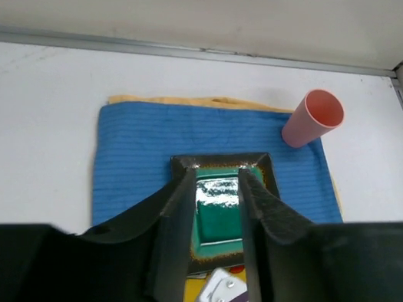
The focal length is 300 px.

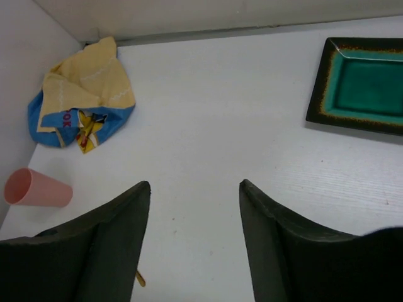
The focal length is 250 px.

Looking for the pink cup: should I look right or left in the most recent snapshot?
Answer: Left
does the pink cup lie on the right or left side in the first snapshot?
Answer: Right
